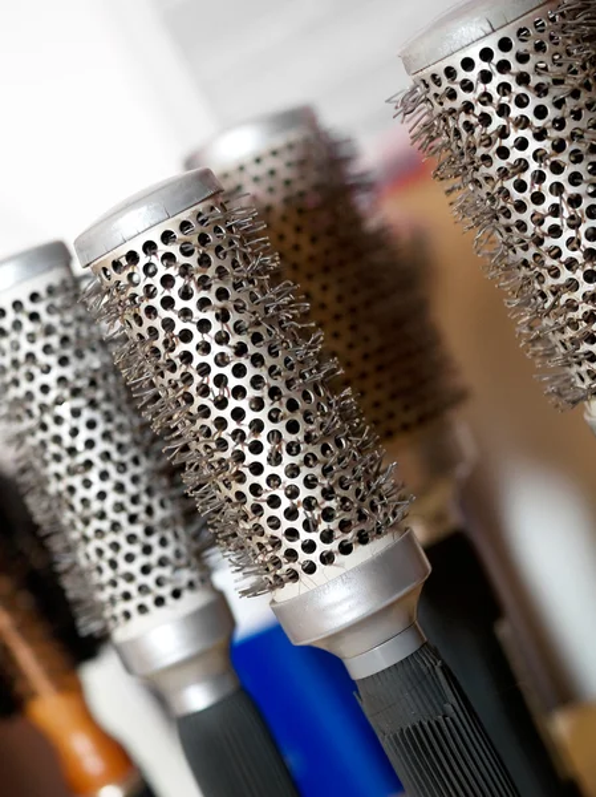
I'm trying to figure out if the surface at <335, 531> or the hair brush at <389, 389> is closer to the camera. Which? surface at <335, 531>
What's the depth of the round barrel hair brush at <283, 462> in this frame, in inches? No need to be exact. 13
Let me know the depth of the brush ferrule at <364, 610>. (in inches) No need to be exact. 13
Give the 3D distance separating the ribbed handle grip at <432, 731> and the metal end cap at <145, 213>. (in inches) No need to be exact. 5
